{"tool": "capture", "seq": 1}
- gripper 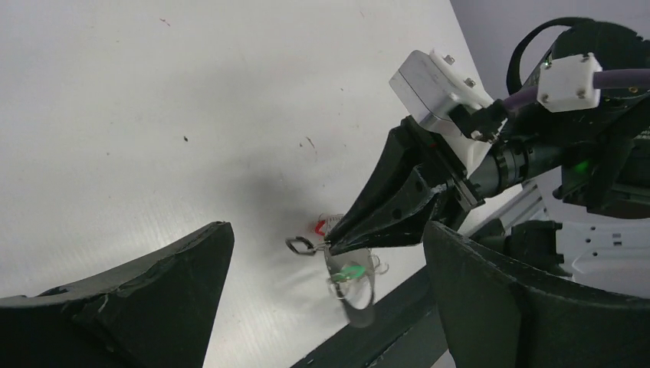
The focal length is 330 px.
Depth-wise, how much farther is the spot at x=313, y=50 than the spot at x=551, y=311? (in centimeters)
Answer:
41.4 cm
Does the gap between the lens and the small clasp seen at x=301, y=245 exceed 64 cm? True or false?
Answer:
false
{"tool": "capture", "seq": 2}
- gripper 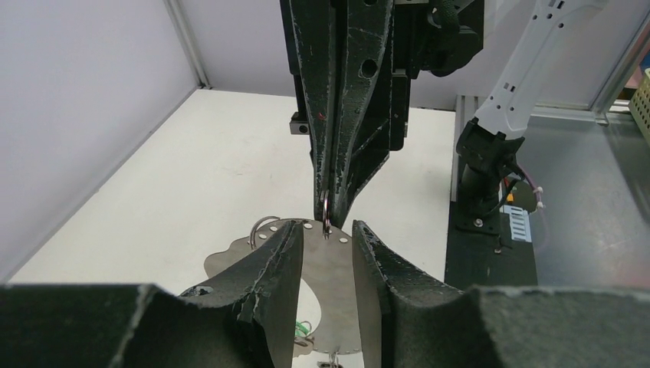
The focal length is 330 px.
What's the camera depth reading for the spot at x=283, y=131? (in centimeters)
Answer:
77.1 cm
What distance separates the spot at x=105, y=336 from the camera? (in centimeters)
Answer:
3.1 cm
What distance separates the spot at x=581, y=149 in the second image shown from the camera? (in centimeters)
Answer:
65.1 cm
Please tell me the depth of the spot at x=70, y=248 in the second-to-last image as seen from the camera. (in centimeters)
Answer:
28.5 cm
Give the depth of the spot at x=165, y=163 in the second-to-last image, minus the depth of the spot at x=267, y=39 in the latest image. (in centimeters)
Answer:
-46.5 cm
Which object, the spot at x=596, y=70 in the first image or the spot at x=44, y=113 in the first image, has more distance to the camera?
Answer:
the spot at x=44, y=113 in the first image
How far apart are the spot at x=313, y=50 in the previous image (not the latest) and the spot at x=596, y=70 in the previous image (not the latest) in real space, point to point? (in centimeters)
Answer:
37.3 cm
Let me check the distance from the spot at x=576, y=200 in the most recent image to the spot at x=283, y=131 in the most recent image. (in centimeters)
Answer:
58.9 cm
